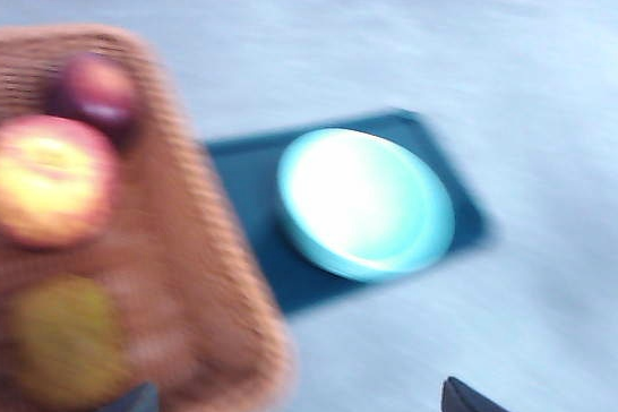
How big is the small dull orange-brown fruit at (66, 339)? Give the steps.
Physical size ≈ 6.9 cm
Opposite edges: (53, 278), (81, 407)
Size in pixels = sqrt((81 - 53)^2 + (407 - 278)^2) = 132 px
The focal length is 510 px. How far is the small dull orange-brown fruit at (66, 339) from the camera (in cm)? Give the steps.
Distance from the camera = focal length * physical size / size in pixels = 510 * 6.9 / 132 = 26.7 cm
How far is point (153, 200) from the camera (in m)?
0.356
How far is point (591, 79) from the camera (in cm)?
66.9
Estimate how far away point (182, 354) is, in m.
0.324
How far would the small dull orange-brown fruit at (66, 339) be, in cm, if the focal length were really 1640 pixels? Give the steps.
Distance from the camera = focal length * physical size / size in pixels = 1640 * 6.9 / 132 = 85.7 cm
